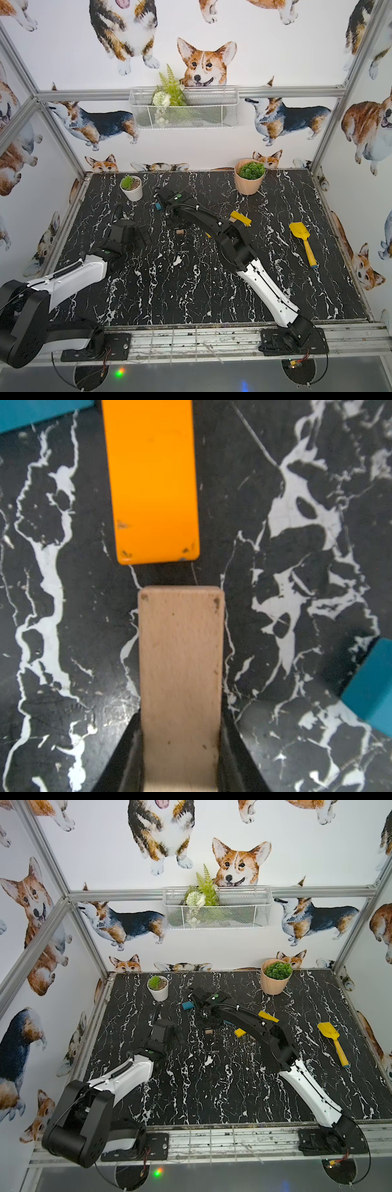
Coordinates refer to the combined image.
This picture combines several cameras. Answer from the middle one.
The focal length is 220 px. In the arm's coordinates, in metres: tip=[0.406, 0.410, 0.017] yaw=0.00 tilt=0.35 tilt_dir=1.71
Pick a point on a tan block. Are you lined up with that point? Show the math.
Tan block: pixel (179, 654)
Where the gripper would land: (184, 723)
Gap right in the image: about -0.001 m
Gap up in the image: about 0.036 m
Image right, in the arm's axes = (cos(yaw), sin(yaw)) = (cos(0.00), sin(0.00)) = (1.000, 0.000)
Image up, in the arm's axes = (-sin(yaw), cos(yaw)) = (0.000, 1.000)
Move = gap right * image right + gap up * image up = -0.001 * (1.000, 0.000) + 0.036 * (0.000, 1.000) = (-0.001, 0.036) m
Target = tip + move = (0.406, 0.410) + (-0.001, 0.036) = (0.405, 0.446) m
Length of the move = sqrt((-0.001)^2 + 0.036^2) = 0.036 m
Lined up (within 0.02 m)? 0.036 >= 0.02, so no
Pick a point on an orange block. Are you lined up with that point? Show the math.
Orange block: pixel (153, 478)
Where the gripper would land: (184, 723)
Gap right in the image: about -0.010 m
Gap up in the image: about 0.087 m
Image right, in the arm's axes = (cos(yaw), sin(yaw)) = (cos(0.00), sin(0.00)) = (1.000, 0.000)
Image up, in the arm's axes = (-sin(yaw), cos(yaw)) = (0.000, 1.000)
Move = gap right * image right + gap up * image up = -0.010 * (1.000, 0.000) + 0.087 * (0.000, 1.000) = (-0.010, 0.087) m
Target = tip + move = (0.406, 0.410) + (-0.010, 0.087) = (0.396, 0.497) m
Length of the move = sqrt((-0.010)^2 + 0.087^2) = 0.088 m
Lined up (within 0.02 m)? 0.088 >= 0.02, so no
